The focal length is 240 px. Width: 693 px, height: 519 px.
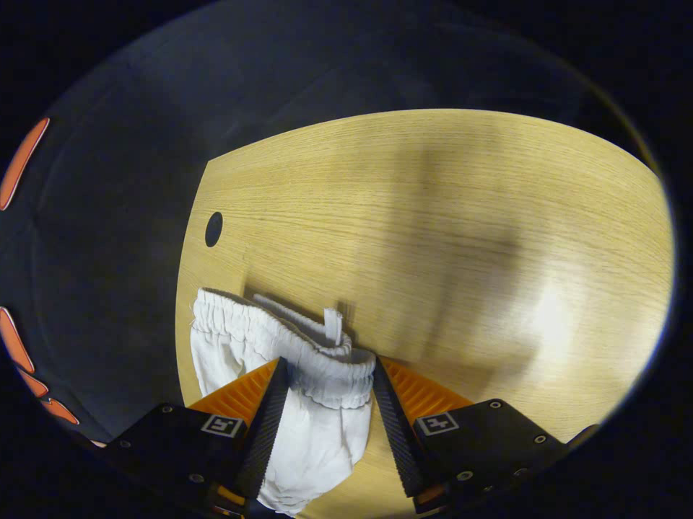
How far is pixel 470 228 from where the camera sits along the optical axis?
4.89 inches

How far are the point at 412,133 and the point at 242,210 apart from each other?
212mm

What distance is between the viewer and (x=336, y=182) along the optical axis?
0.183 metres

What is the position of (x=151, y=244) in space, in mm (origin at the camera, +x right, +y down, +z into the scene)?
(-327, -32, 287)

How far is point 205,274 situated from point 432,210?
0.996ft

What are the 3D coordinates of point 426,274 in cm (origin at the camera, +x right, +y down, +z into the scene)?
(5.0, 1.0, 13.5)

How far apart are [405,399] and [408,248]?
3.96 inches

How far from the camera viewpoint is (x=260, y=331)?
0.150 metres

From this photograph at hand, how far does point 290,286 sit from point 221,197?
218 millimetres

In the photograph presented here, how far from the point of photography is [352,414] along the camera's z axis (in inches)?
4.72

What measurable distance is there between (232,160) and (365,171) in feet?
0.852

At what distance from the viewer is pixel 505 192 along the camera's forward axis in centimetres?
11.3

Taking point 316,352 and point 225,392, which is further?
point 316,352

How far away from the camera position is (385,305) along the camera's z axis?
0.479ft

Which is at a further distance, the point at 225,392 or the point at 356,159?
the point at 356,159

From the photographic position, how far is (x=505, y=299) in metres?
0.107

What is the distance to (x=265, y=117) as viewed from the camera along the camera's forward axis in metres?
0.389

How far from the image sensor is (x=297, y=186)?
8.21 inches

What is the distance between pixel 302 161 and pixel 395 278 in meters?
0.161

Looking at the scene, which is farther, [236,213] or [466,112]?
[236,213]

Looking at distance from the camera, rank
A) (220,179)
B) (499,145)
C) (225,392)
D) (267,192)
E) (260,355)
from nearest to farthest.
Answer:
1. (225,392)
2. (499,145)
3. (260,355)
4. (267,192)
5. (220,179)

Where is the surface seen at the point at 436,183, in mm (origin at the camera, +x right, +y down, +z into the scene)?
(61, -58, 138)

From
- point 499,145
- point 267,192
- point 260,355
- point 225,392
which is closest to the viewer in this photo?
point 225,392
